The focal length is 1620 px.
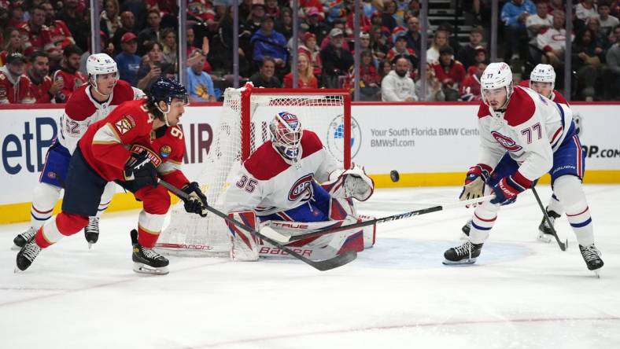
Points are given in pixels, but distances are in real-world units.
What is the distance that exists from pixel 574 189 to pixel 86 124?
9.20ft

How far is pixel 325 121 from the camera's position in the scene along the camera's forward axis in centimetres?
1166

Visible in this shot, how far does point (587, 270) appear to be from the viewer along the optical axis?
27.5 feet

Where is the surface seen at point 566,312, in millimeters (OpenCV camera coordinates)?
(1047, 564, 6617)

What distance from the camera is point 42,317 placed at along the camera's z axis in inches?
256

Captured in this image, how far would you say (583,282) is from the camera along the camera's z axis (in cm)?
776

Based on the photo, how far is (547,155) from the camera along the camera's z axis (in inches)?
302

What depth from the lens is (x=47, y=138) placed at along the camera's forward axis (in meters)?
11.5

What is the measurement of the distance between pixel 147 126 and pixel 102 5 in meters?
5.17

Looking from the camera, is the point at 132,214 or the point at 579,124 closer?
the point at 132,214

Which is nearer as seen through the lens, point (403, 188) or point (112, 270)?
point (112, 270)

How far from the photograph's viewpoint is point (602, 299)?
23.2 ft

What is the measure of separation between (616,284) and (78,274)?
2.67 meters

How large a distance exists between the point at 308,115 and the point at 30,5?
231 centimetres

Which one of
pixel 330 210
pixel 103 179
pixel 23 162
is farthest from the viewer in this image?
pixel 23 162

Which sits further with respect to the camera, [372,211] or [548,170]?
[372,211]

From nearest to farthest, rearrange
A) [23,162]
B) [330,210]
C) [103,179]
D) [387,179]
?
[103,179] < [330,210] < [23,162] < [387,179]

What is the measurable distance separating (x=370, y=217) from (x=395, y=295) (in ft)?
7.10

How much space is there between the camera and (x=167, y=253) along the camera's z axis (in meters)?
9.13

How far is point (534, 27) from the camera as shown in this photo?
685 inches

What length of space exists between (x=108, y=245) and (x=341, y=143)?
265cm

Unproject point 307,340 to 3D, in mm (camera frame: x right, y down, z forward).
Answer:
(-10, 598, 5816)

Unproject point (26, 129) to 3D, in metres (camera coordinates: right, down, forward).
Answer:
(-1.97, -0.31, 11.23)
